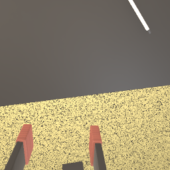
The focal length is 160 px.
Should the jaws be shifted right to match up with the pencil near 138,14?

Yes

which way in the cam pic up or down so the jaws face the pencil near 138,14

up

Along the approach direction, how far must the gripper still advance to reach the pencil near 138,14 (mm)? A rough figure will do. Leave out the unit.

241

